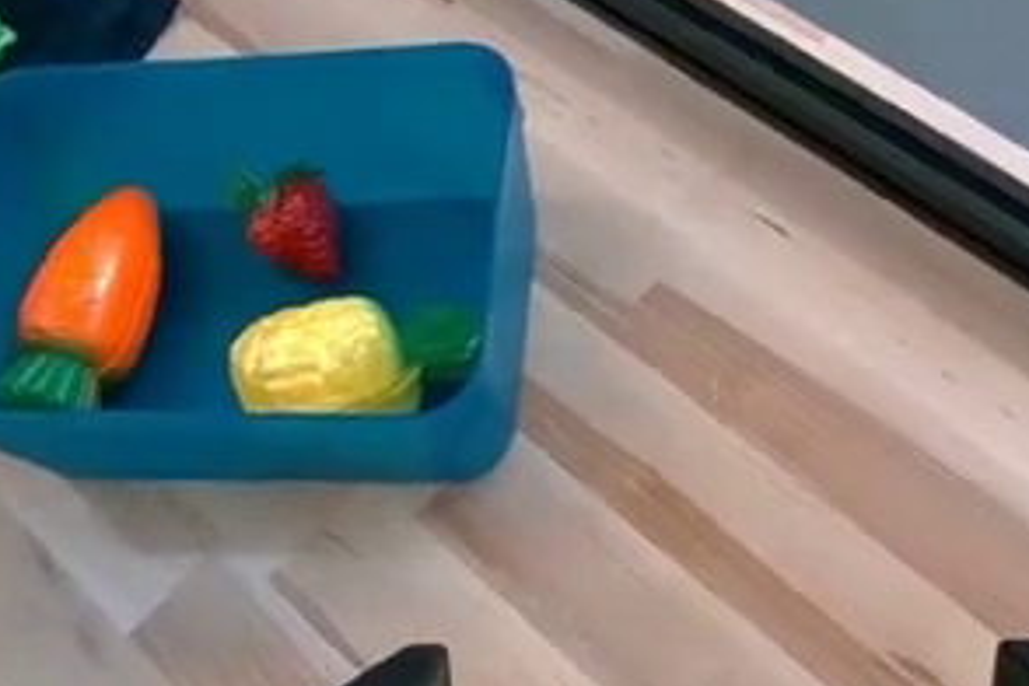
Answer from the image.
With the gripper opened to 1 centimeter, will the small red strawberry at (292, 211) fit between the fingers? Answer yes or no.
no
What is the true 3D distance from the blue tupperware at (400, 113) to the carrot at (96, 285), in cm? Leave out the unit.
11.6
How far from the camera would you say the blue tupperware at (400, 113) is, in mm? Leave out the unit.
372
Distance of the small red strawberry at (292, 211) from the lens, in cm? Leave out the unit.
37.9
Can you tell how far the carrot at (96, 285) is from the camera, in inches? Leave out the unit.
14.8
